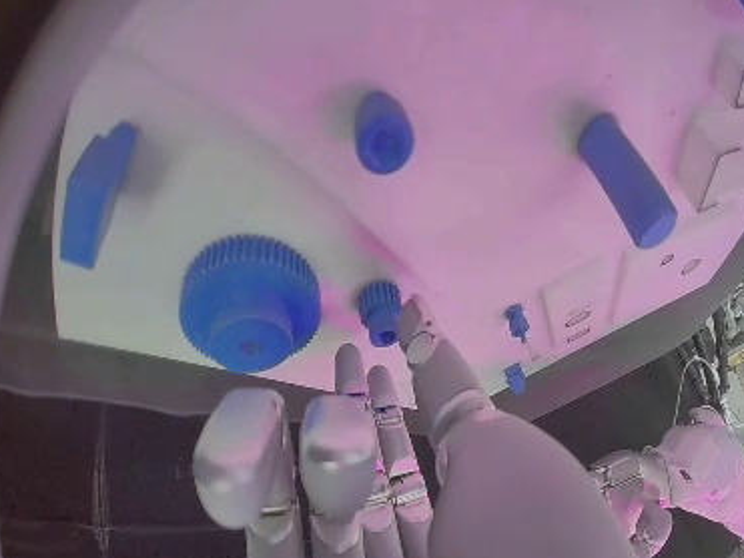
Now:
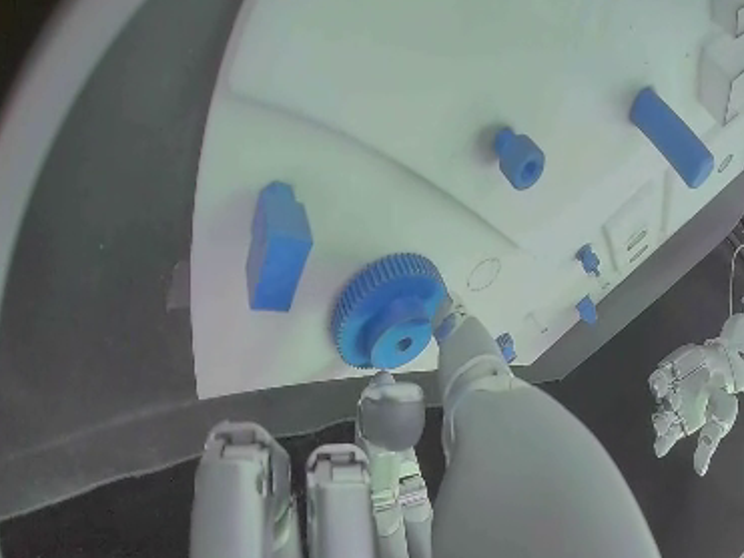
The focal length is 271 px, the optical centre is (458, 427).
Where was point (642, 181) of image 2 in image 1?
[593, 253]
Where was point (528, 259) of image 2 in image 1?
[438, 298]
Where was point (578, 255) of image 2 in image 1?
[507, 314]
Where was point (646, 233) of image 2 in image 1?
[589, 315]
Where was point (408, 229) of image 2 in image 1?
[270, 211]
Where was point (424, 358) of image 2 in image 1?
[306, 374]
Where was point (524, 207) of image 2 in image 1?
[420, 222]
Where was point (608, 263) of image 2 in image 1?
[545, 336]
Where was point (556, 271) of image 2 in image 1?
[478, 324]
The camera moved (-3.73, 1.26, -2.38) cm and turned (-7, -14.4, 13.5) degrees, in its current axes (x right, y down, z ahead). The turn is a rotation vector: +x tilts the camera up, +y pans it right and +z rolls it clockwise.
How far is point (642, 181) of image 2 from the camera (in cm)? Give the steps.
Match in image 1: (593, 253)
Lens distortion: too large to triangulate
Depth by eye ≈ 13.6 cm
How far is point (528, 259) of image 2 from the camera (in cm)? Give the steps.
Match in image 1: (438, 298)
Lens distortion: too large to triangulate
Depth by eye ≈ 16.2 cm
